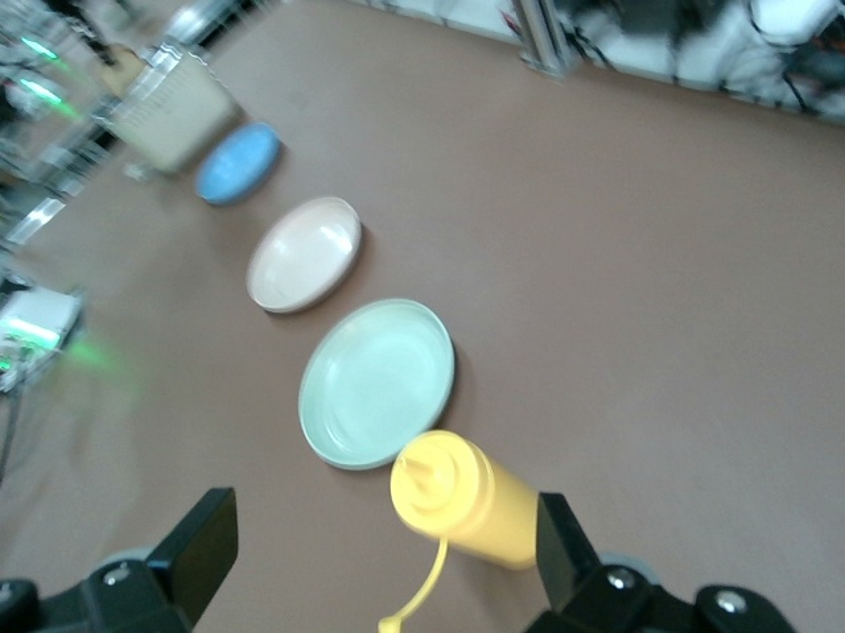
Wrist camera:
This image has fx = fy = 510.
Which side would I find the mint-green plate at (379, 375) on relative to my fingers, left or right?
left
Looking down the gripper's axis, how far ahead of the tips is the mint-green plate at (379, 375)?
16.5 in
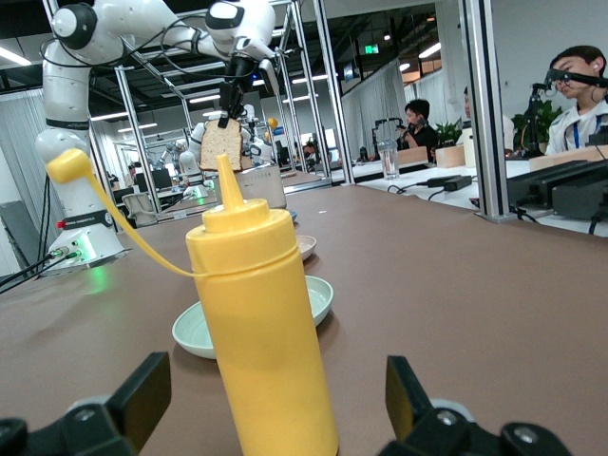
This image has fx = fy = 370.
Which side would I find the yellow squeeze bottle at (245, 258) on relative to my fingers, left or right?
left
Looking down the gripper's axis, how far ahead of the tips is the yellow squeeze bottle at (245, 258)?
1.1 in
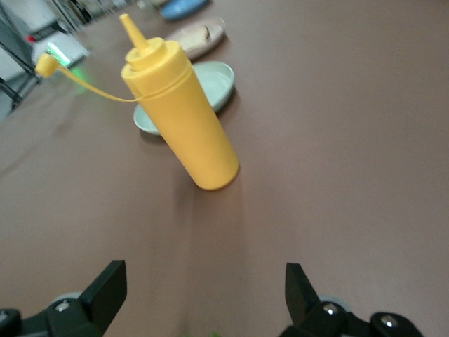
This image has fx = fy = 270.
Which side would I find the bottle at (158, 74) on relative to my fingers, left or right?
left
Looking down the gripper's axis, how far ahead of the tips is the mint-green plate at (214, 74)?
15.2 in
